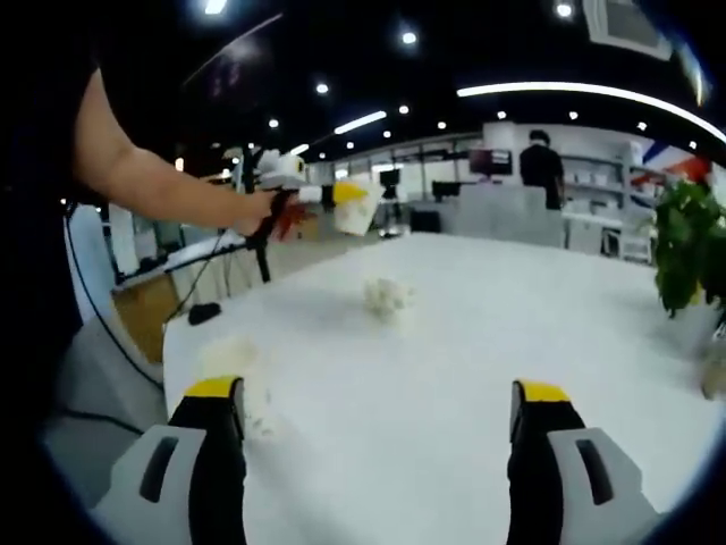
### Guess how far the white table at (511, 329) is from the lens.
About 0.356 m.

### Give me the range from the camera to pixel (549, 333).
It's about 0.324 m away.

### Depth reading at pixel (356, 377)?
Maybe 0.301 m.

### What's the depth of pixel (342, 399) in this frame?
Around 0.263 m.

